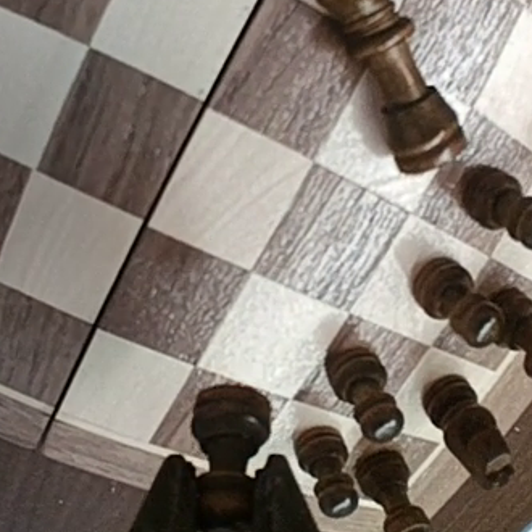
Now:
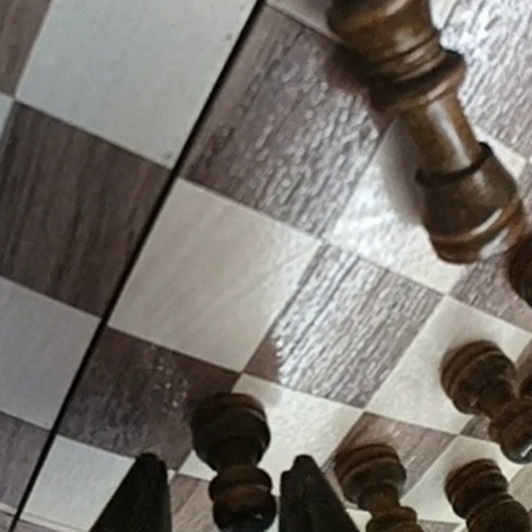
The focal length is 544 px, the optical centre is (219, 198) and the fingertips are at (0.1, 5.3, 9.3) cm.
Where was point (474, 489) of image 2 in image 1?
[447, 397]
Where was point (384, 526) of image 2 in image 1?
[369, 406]
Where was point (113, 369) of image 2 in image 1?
[150, 266]
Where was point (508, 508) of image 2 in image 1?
[476, 411]
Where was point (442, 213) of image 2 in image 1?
[400, 134]
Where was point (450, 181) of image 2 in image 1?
[405, 108]
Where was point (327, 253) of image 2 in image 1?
[318, 172]
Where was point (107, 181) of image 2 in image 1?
[155, 109]
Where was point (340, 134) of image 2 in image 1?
[326, 80]
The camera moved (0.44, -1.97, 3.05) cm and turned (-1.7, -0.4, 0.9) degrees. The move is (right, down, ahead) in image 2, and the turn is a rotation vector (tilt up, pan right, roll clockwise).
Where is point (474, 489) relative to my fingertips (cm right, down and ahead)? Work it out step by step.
In image 1: (447, 397)
Lens distortion: too large to triangulate
Depth ≈ 11.2 cm
Right of the camera ≈ 6.4 cm
Down from the camera ≈ 7.2 cm
From the fingertips = (right, down, depth) - fingertips = (6.4, 7.2, 11.2) - (0.1, 5.3, 9.3) = (6.3, 1.9, 1.9) cm
Is that point where the fingertips would close? no
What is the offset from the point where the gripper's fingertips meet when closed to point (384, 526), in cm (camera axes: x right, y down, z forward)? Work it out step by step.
In image 1: (369, 406)
Lens distortion: too large to triangulate
Depth ≈ 9.3 cm
Right of the camera ≈ 3.3 cm
Down from the camera ≈ 6.6 cm
From the fingertips = (right, down, depth) - fingertips = (3.3, 6.6, 9.3) - (0.1, 5.3, 9.3) = (3.2, 1.3, 0.0) cm
Is that point where the fingertips would close? maybe
